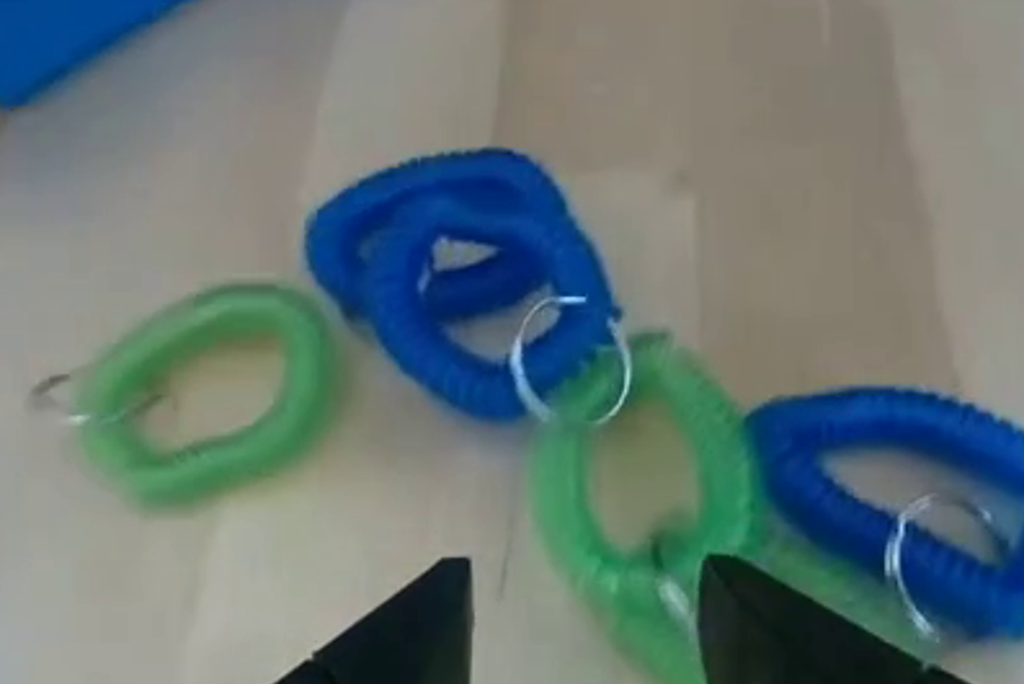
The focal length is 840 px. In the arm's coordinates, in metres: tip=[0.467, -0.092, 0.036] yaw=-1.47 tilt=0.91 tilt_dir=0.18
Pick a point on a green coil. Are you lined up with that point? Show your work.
Green coil: pixel (251, 308)
Where the gripper would land if lowered straight down: (572, 682)
Error right in the picture ≈ -0.065 m
Error up in the picture ≈ 0.081 m
Picture right, in the arm's axes = (cos(yaw), sin(yaw)) = (cos(-1.47), sin(-1.47)) = (0.101, -0.995)
Picture up, in the arm's axes = (-sin(yaw), cos(yaw)) = (0.995, 0.101)
Move = error right × picture right + error up × picture up = -0.065 × (0.101, -0.995) + 0.081 × (0.995, 0.101) = (0.074, 0.073) m
New position = tip + move = (0.467, -0.092) + (0.074, 0.073) = (0.541, -0.019) m
Length of the move = √(0.074² + 0.073²) = 0.104 m
Lined up (within 0.02 m)? 0.104 ≥ 0.02, so no
